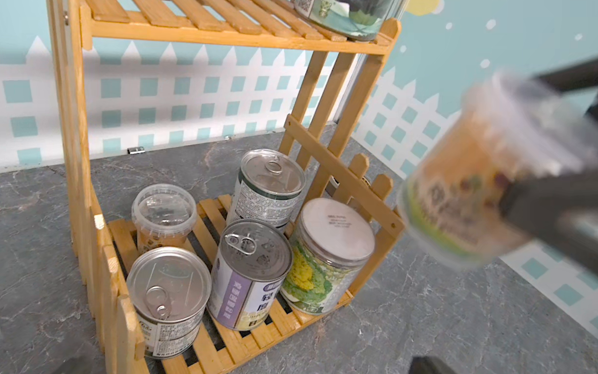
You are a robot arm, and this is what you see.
The camera is separated from the spot at (x=589, y=170) by 0.12 m.
Depth comparison of the tins at (x=166, y=284) and the spot at (x=177, y=178): the farther is the spot at (x=177, y=178).
Given the wooden shelf at (x=228, y=9) and the spot at (x=362, y=368), the farther one from the lens is the spot at (x=362, y=368).
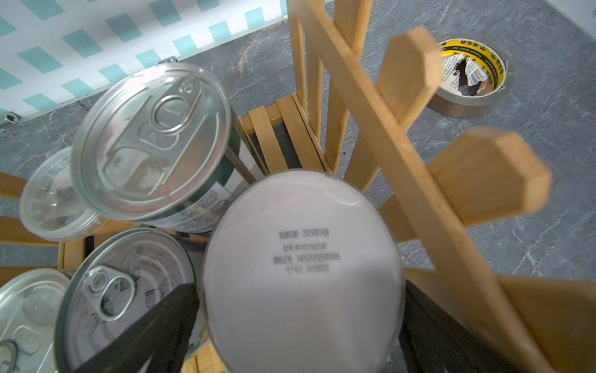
The camera is separated from the spot at (x=83, y=167) by 0.10 m.
Depth comparison of the spot at (x=443, y=271) and the spot at (x=116, y=116): the farther is the spot at (x=116, y=116).
Given the spot at (x=193, y=106) and the spot at (x=125, y=16), the farther one from the lens is the spot at (x=125, y=16).
